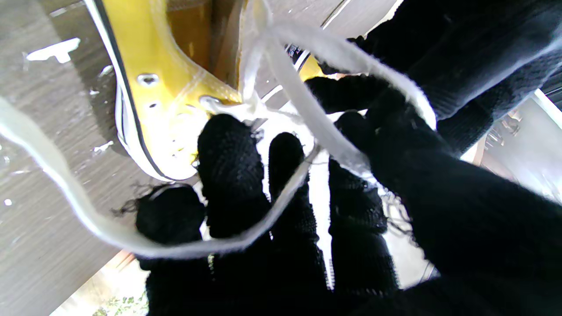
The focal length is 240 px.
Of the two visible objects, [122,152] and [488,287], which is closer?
[488,287]

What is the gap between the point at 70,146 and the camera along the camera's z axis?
0.516 feet

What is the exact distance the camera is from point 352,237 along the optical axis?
11.0 cm

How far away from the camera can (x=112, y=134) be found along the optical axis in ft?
0.590

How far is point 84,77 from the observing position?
0.127 meters

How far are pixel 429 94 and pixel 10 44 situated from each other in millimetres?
164

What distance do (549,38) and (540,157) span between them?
1003mm

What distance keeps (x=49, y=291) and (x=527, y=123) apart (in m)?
1.245

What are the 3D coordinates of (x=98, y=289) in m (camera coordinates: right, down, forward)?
(-0.313, 0.220, 0.409)

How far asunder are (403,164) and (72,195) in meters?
0.251

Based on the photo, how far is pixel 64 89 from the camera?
12.3cm

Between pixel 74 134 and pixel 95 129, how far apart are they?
0.013 metres

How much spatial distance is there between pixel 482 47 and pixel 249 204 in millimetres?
104

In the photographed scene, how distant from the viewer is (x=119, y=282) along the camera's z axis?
0.416 meters

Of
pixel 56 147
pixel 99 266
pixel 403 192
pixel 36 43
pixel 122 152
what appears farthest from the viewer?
pixel 99 266

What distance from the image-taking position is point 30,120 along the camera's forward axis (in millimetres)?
122

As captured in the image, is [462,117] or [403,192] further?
[462,117]

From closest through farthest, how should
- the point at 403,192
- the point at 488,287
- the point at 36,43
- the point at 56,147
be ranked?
the point at 488,287, the point at 403,192, the point at 36,43, the point at 56,147

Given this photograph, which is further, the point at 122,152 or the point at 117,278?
the point at 117,278

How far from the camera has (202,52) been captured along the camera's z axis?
0.134m

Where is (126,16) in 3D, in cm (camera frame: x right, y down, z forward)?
(-4.9, -4.7, 7.7)

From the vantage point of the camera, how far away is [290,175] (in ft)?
0.379

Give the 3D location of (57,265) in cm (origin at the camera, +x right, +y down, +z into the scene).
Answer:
(-25.9, 12.1, 27.5)
